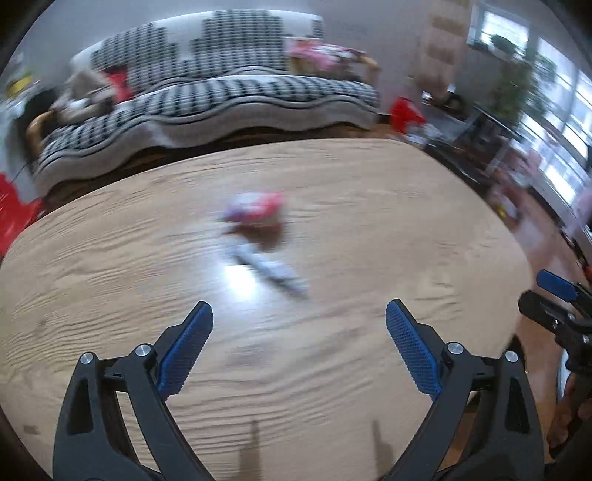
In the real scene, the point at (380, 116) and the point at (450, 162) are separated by 120 centimetres, point to point.
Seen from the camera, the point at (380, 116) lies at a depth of 190 centimetres.
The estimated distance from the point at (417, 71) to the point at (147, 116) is 236 centimetres.
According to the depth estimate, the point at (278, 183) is 36 centimetres from the camera.
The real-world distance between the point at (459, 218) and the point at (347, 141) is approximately 31 centimetres.
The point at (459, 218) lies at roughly 36 centimetres from the camera.
